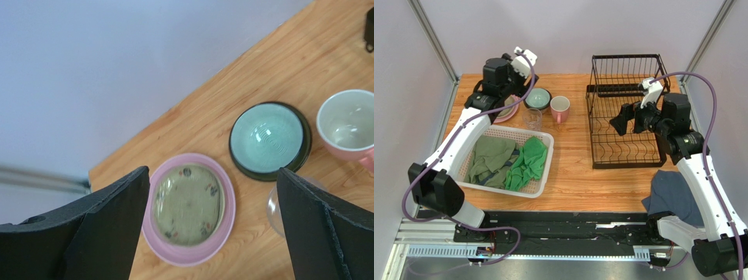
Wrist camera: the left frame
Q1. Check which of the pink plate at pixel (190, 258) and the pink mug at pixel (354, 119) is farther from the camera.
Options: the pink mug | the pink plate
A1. the pink plate

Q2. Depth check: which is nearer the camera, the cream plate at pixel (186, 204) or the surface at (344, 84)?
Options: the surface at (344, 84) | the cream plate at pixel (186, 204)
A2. the surface at (344, 84)

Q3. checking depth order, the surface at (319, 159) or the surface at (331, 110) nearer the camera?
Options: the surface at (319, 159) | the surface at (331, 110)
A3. the surface at (331, 110)

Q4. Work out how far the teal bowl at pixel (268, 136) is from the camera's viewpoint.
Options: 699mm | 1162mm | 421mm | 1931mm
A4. 421mm

